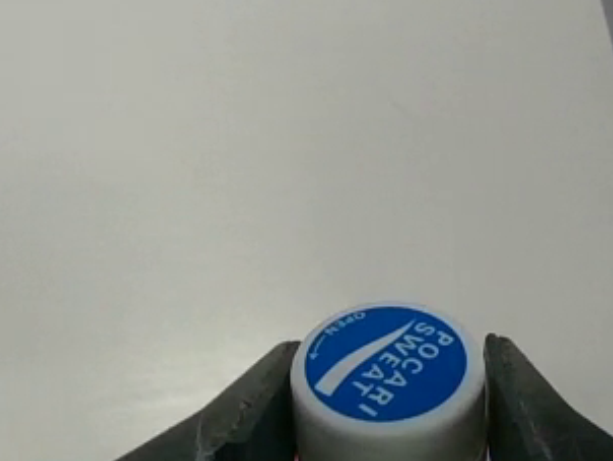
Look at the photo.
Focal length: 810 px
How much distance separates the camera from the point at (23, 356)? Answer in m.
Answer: 0.398 m
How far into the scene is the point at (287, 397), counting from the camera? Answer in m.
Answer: 0.124 m
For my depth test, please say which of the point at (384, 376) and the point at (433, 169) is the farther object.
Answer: The point at (433, 169)
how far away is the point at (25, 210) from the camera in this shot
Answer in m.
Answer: 0.419 m
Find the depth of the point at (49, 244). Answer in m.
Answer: 0.417 m
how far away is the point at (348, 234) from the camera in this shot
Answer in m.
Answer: 0.460 m
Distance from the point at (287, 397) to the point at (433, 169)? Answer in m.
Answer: 0.379 m
